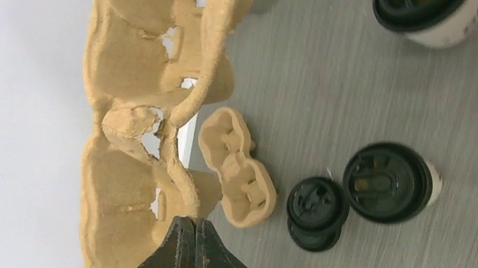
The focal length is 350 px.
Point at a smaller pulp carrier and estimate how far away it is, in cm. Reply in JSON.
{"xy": [239, 167], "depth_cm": 59.0}
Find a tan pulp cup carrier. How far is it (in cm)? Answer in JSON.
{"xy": [139, 116], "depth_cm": 16.0}
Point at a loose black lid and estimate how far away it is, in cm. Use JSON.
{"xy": [316, 212], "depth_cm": 50.1}
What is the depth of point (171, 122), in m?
0.147
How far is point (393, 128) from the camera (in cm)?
46.5
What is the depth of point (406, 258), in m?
0.453
